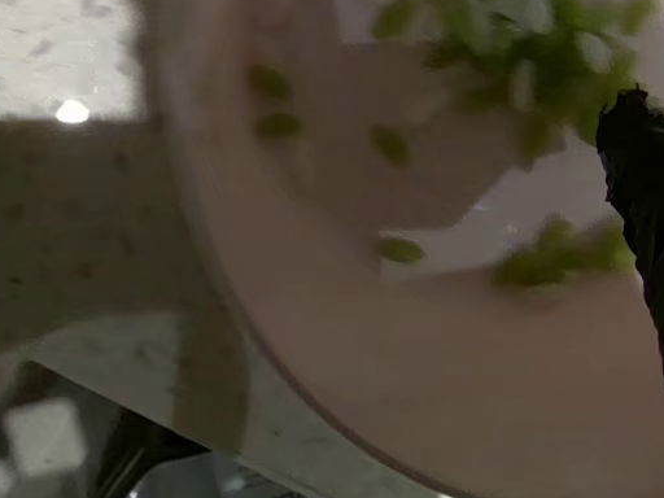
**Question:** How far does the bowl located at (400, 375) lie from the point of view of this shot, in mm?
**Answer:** Roughly 140 mm

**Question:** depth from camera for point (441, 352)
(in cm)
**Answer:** Roughly 14.9 cm

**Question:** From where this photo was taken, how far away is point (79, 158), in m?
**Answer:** Roughly 0.146 m

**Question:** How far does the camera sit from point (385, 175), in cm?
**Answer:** Roughly 15.8 cm

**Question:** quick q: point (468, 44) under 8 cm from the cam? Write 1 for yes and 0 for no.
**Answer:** 0

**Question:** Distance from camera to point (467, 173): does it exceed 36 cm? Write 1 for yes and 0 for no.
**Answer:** 0

